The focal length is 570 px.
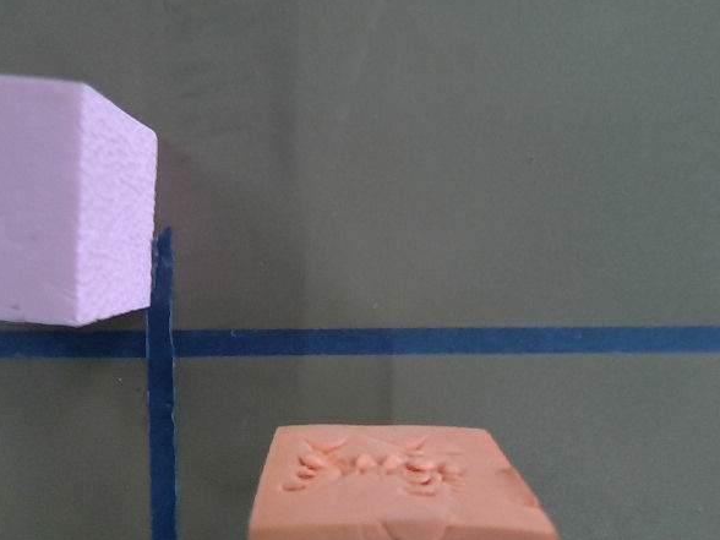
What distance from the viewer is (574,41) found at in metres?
0.207

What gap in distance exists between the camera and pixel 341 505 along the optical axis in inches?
4.53

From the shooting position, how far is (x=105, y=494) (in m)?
0.202

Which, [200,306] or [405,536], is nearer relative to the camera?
[405,536]

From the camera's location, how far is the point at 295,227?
0.668 ft

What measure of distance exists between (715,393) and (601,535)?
6.9cm

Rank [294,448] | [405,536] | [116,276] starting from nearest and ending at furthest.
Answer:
[405,536] < [294,448] < [116,276]

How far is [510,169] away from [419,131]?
1.41 inches

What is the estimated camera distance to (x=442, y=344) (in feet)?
0.685

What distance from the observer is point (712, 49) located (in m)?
0.210

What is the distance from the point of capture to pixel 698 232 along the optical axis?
0.214 m

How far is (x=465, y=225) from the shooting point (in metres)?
0.208

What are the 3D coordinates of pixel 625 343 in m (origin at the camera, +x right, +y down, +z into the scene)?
(0.099, 0.027, 0.213)

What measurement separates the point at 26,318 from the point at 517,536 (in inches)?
4.91

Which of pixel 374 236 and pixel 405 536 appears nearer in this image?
pixel 405 536

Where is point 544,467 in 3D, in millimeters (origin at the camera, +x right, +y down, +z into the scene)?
(69, 73, 213)

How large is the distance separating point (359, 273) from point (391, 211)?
0.025 metres

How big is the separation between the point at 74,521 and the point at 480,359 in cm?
15.8

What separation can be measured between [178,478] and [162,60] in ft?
0.488

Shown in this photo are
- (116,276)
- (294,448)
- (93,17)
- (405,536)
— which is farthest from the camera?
(93,17)

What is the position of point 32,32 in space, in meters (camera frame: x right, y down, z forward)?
(-0.114, -0.083, 0.195)

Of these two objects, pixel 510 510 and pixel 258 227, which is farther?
pixel 258 227

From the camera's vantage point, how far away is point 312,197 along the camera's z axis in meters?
0.204
